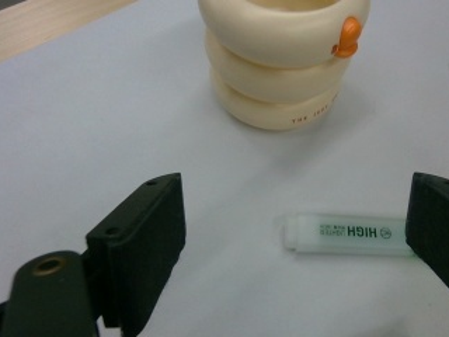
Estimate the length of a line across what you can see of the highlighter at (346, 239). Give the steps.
True span ~ 2.4 cm
Edges: (346, 253), (347, 215)
Span in pixels = sqrt((347 - 346)**2 + (253 - 215)**2) = 38 px
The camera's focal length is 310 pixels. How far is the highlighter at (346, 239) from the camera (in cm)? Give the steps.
Distance from the camera = focal length * true span / span in pixels = 310 * 2.4 / 38 = 19.6 cm
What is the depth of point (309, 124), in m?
0.24
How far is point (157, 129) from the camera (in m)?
0.23
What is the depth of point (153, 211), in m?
0.08
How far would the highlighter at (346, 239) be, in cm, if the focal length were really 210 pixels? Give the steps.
Distance from the camera = focal length * true span / span in pixels = 210 * 2.4 / 38 = 13.3 cm
